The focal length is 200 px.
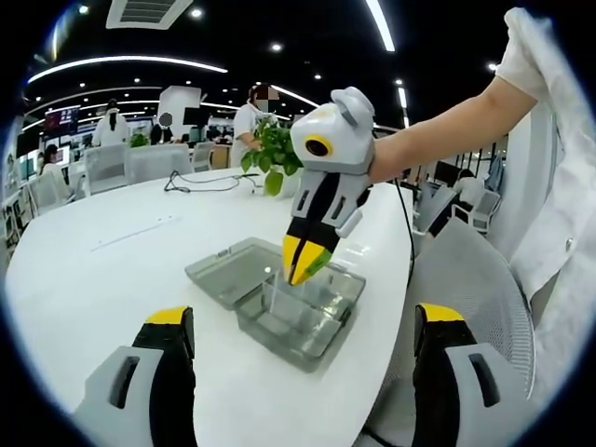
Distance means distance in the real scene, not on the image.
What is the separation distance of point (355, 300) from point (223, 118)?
18.943 ft

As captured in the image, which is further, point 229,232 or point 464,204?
point 464,204

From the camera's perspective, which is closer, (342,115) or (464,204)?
(342,115)

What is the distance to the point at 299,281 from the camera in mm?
183

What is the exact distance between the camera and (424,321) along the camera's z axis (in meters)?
0.079

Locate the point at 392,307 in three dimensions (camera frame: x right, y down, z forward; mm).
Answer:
(150, 142, 279)

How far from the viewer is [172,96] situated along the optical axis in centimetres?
364.0

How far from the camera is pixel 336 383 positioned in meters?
0.159

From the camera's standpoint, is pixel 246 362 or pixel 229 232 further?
pixel 229 232

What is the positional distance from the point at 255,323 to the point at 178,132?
18.443ft

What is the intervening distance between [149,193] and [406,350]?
0.940 meters

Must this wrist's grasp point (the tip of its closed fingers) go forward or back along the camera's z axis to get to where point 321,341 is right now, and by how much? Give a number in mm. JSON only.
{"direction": "forward", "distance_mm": 60}

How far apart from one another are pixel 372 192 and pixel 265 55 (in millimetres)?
4015

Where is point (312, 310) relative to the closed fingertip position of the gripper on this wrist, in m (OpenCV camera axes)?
(0.008, 0.041, 0.090)

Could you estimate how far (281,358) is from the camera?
18.4cm

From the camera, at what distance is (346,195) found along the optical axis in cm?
18.7

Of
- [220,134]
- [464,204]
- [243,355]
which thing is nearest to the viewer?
[243,355]

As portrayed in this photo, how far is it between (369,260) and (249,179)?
2.557ft

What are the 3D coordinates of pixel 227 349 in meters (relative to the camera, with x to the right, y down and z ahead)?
(-0.087, 0.148, 0.181)

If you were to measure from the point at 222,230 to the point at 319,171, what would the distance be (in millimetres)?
327

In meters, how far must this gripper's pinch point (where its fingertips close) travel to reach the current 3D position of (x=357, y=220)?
0.104

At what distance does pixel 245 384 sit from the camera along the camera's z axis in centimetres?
14.5

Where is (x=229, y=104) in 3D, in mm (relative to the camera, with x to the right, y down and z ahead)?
(-2061, -3335, 4560)

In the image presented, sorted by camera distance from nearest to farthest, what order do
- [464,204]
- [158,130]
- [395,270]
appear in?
[395,270], [464,204], [158,130]

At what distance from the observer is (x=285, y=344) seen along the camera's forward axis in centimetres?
16.4

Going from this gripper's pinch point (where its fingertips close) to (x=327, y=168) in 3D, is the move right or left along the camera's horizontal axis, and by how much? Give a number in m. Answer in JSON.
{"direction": "right", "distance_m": 0.022}

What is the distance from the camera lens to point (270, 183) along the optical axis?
685 millimetres
